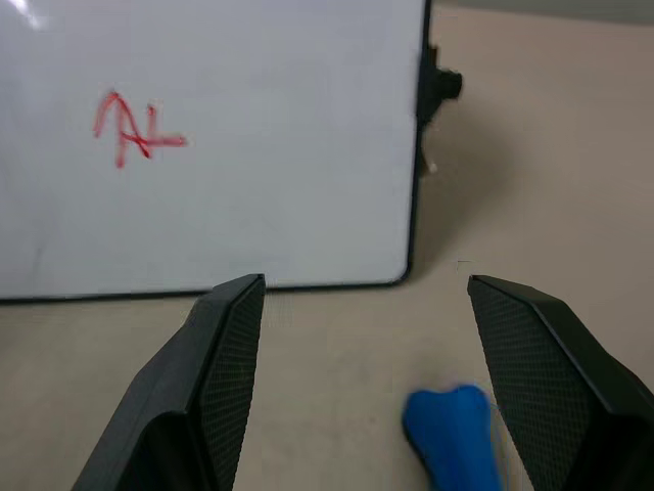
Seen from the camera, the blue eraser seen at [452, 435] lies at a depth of 0.155 m.
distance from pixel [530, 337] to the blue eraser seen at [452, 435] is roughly 0.100 m
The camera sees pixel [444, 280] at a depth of 0.230 m.
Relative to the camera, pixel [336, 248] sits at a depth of 0.215 m.
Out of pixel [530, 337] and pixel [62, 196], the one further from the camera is pixel [62, 196].
